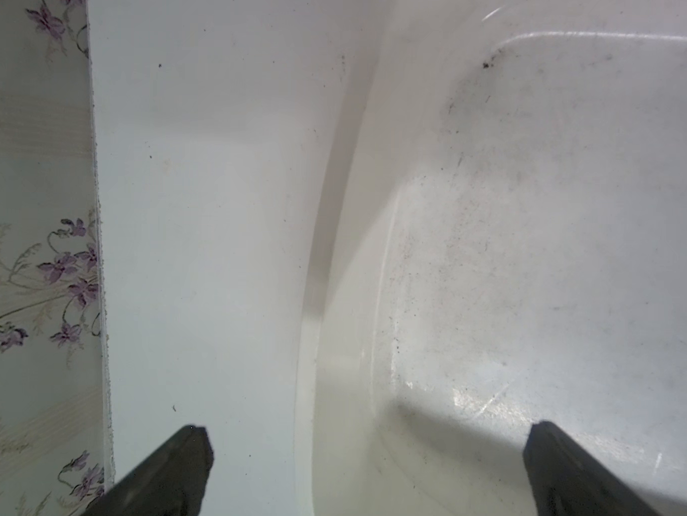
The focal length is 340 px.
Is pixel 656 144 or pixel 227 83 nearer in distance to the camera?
pixel 656 144

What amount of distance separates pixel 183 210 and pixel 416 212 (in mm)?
153

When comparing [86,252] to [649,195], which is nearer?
[649,195]

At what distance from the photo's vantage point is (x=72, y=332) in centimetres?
31.8

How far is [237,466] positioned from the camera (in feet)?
0.843

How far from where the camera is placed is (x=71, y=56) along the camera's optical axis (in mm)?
281

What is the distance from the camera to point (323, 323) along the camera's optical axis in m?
0.216

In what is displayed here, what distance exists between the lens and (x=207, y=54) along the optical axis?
0.207m

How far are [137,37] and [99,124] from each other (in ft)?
0.197

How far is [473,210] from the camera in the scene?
0.177 meters

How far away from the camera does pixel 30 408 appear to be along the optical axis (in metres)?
0.296

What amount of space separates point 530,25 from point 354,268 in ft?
0.486

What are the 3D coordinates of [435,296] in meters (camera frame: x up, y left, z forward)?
(-0.021, -0.054, 0.192)

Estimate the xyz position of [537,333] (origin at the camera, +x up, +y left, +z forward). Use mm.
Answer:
(-39, -107, 178)

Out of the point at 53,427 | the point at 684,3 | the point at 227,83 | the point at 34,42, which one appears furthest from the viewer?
the point at 53,427

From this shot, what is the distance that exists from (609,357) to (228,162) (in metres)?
0.242

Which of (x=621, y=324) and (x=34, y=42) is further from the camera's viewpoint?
(x=34, y=42)

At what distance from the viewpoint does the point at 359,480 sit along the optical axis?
22.9cm

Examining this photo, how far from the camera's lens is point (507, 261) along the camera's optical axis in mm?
177

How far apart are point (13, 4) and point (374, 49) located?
25.6 cm

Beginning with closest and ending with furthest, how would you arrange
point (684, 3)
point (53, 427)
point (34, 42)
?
point (684, 3), point (34, 42), point (53, 427)

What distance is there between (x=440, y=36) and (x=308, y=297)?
156 mm

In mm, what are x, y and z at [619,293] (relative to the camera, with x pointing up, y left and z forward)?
(-17, -142, 163)
